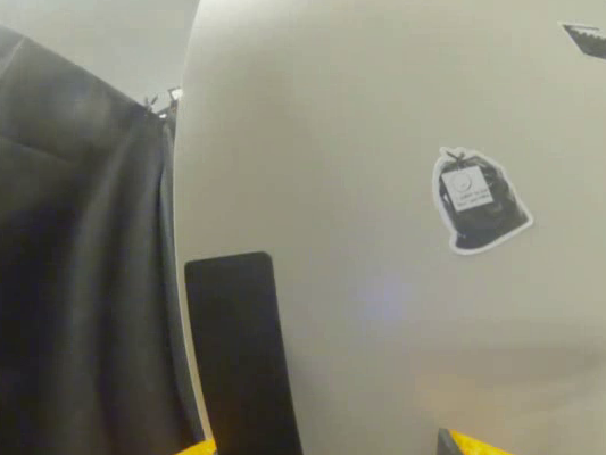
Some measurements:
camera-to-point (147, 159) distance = 94.2 cm.
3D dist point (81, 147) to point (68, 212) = 19.0 cm.
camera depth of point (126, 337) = 71.7 cm.
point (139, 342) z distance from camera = 73.6 cm.
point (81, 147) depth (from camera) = 76.3 cm.
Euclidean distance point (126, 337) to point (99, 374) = 11.7 cm.
